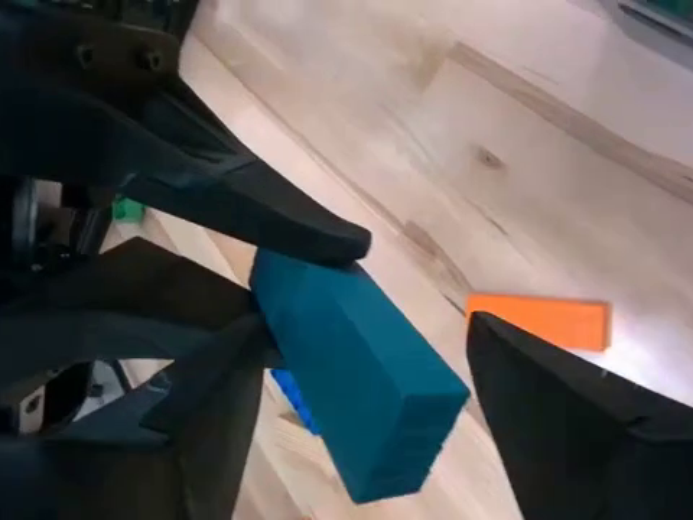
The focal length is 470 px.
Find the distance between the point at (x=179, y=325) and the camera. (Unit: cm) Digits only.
10.9
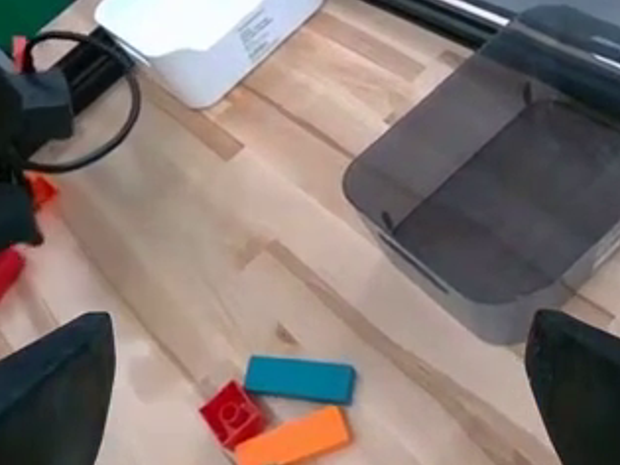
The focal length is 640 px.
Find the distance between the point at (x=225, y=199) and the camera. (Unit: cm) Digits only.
53.9
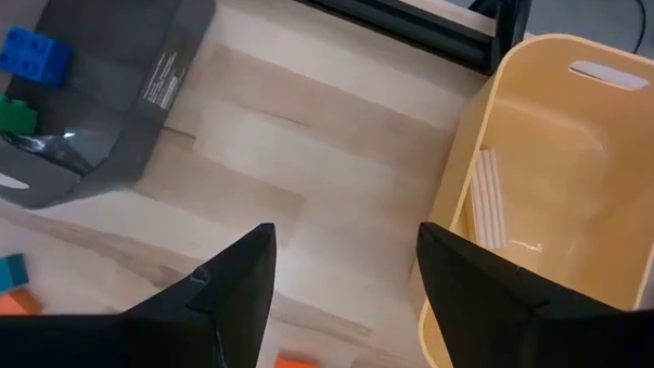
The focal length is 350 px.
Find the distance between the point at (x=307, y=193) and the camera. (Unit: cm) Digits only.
27.2
